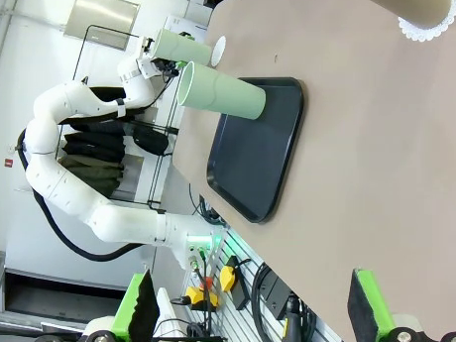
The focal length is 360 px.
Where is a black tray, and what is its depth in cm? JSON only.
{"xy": [252, 150], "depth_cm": 71.2}
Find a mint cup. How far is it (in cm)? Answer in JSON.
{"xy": [205, 88], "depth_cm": 62.8}
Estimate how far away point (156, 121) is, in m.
4.482
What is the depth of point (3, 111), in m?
3.674
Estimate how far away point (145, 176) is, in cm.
461.1
